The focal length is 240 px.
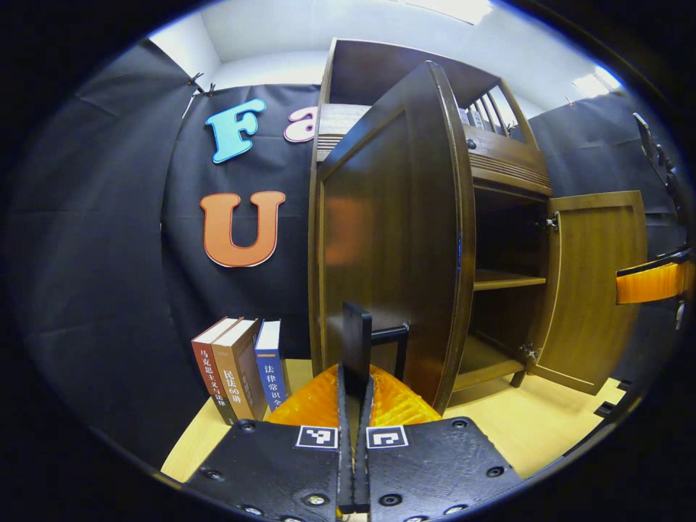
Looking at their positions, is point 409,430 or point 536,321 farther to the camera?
point 536,321

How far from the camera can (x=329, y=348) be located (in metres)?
0.316

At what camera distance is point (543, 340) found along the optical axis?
37.8cm

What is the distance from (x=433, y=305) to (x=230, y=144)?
0.919 m

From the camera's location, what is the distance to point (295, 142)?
0.741m

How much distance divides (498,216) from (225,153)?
0.969 m

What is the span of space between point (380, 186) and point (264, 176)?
687mm

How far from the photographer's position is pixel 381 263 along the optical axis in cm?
18.3

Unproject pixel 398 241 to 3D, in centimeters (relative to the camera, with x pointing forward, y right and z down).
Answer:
(16.1, 3.6, -1.6)

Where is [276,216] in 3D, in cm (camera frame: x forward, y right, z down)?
(74.2, -24.1, -17.0)

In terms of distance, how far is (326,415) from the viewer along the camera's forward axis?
78 mm

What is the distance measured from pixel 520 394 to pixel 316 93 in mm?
1401

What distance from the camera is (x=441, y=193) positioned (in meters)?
0.119

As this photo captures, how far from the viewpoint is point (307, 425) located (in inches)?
2.71

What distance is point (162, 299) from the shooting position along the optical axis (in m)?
0.581

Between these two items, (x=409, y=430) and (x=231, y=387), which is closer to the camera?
(x=409, y=430)

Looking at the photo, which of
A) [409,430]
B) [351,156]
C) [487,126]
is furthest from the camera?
[487,126]

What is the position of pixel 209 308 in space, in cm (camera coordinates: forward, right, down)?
(71.1, -49.7, 19.0)

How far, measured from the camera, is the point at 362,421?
0.072m

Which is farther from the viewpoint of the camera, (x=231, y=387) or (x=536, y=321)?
(x=536, y=321)

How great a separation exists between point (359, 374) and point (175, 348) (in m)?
0.835

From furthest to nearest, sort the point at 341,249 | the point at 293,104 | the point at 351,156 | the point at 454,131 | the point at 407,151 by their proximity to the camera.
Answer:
the point at 293,104 > the point at 341,249 > the point at 351,156 > the point at 407,151 > the point at 454,131

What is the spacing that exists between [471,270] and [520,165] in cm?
46.0
